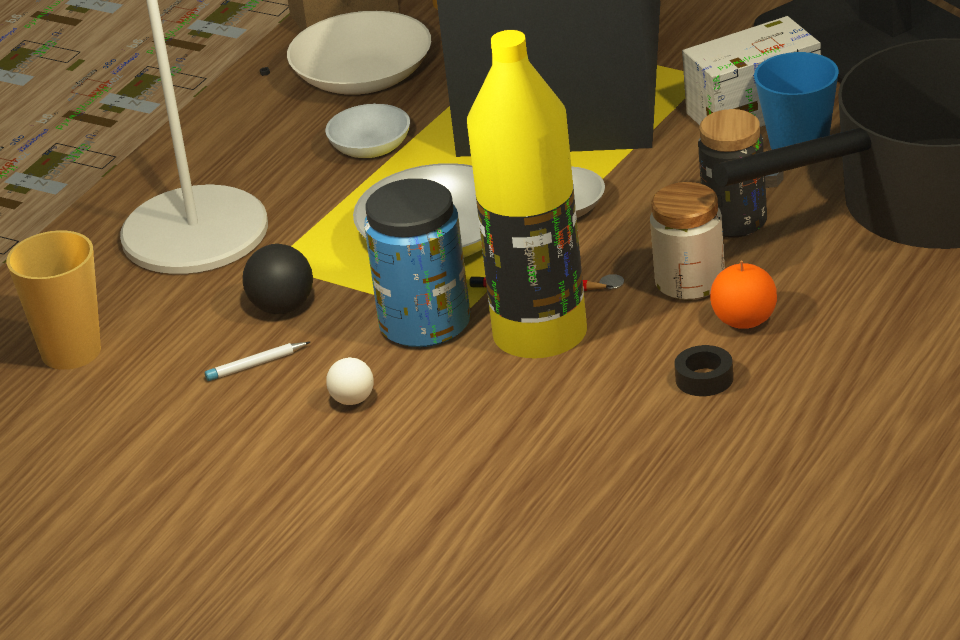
In this picture, how far from the camera is the cup at [58, 296]?
2.72 m.
Tell me the distance from the viewpoint to the coin at [612, 281].
Looks like 2.80 m.
What's the depth to the ball at [349, 381]?
Roughly 2.65 m.
Give the depth of point [211, 507] relative to the camera.
Estimated at 2.58 m.
